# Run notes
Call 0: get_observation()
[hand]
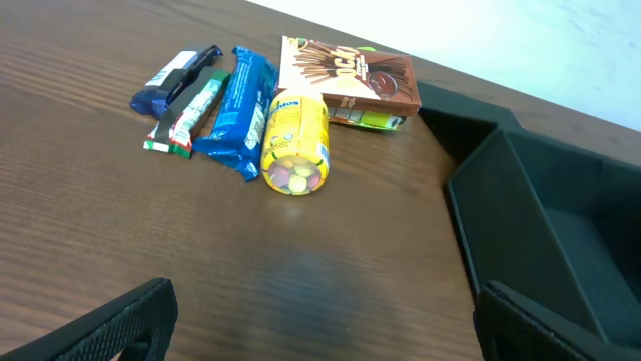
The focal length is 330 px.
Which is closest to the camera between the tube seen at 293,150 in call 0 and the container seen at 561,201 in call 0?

the tube

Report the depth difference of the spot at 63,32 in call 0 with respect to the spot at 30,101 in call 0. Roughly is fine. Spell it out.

seven centimetres

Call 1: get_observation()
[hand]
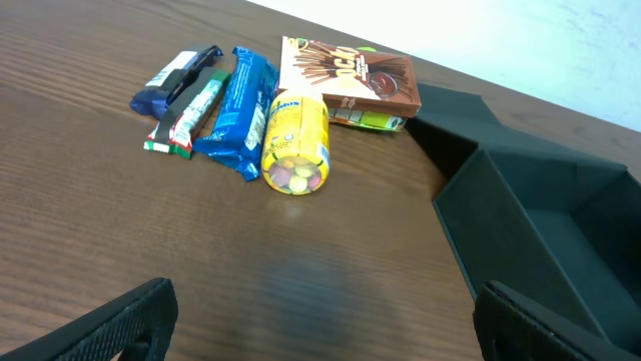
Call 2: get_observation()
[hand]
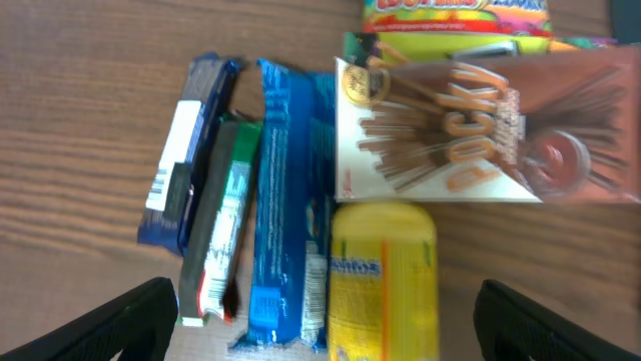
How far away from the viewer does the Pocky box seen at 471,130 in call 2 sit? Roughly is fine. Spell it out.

sixteen centimetres

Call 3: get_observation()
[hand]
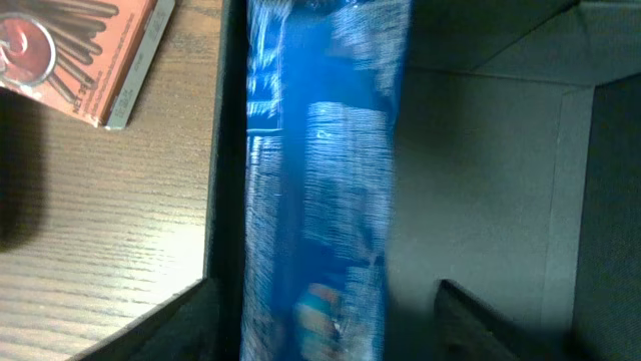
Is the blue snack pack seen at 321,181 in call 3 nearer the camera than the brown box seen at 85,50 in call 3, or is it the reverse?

the blue snack pack

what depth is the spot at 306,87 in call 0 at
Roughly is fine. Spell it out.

thirty-one centimetres

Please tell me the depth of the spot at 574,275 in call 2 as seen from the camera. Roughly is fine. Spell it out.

twenty-one centimetres

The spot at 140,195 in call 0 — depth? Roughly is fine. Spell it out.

twenty-five centimetres

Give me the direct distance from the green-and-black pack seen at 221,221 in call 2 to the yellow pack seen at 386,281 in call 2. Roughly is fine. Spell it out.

ten centimetres

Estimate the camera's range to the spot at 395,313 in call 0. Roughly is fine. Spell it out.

twenty-five centimetres

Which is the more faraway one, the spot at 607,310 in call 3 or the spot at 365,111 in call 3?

the spot at 607,310 in call 3

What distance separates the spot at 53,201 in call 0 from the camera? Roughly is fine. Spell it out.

twenty-two centimetres

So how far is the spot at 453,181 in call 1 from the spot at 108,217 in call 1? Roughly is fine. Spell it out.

thirty centimetres

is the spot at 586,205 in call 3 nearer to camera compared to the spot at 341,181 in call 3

no

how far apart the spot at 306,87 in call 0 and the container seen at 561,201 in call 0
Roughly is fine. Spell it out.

thirty-one centimetres

